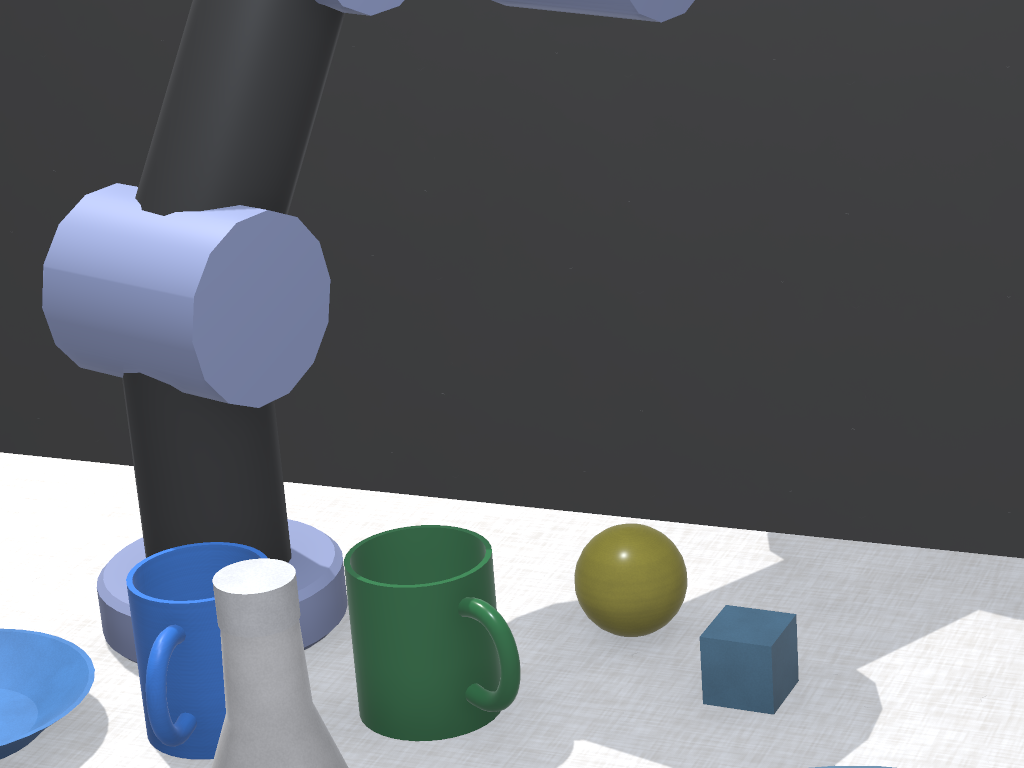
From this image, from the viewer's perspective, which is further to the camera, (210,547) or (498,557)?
(498,557)

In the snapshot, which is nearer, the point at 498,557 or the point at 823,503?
the point at 498,557

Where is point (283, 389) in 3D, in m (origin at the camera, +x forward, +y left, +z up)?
(1.368, 0.119, -0.003)

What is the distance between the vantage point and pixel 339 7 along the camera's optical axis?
4.471 feet

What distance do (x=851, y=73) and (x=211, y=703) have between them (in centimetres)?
53.8

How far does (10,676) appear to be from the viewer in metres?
1.383

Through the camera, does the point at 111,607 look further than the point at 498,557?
No

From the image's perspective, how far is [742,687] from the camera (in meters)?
1.303

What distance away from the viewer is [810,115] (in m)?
1.545

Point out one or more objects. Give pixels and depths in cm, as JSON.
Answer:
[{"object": "ball", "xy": [630, 580], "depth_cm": 135.8}]

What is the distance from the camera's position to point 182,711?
129.1 cm

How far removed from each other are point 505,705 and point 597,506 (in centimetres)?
43.3

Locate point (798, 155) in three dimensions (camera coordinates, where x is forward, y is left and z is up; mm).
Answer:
(1557, -170, 136)

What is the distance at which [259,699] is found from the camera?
944 mm

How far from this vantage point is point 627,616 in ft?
4.472

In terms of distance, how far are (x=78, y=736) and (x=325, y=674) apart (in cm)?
13.3

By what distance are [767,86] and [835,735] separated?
441 mm

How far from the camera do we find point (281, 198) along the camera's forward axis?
1368mm
